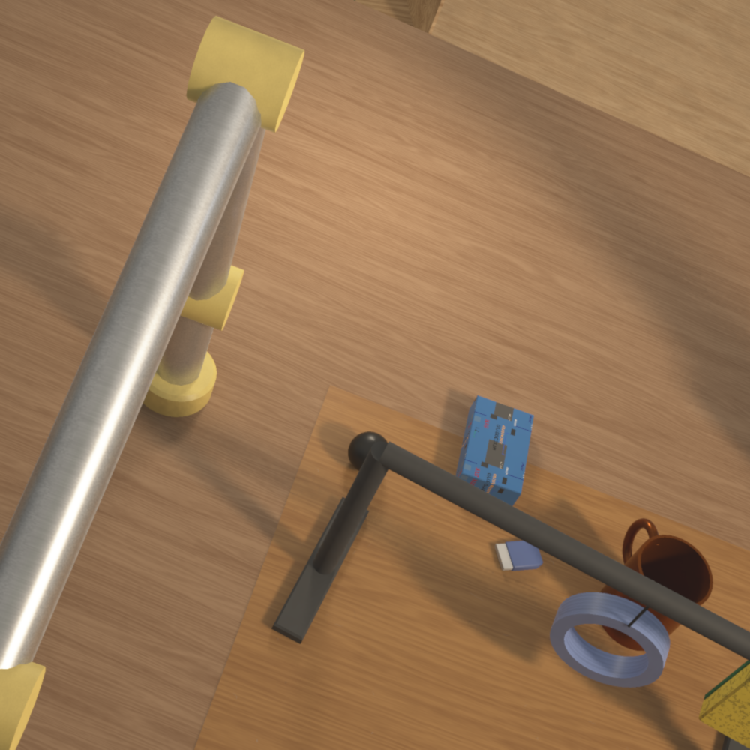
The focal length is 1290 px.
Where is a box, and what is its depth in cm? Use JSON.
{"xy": [495, 448], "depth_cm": 133.6}
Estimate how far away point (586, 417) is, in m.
1.436
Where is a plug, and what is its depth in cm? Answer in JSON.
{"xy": [518, 556], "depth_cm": 128.7}
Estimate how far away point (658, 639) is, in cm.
110.7
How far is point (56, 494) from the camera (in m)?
0.790
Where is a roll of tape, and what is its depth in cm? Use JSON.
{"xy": [616, 619], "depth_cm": 109.8}
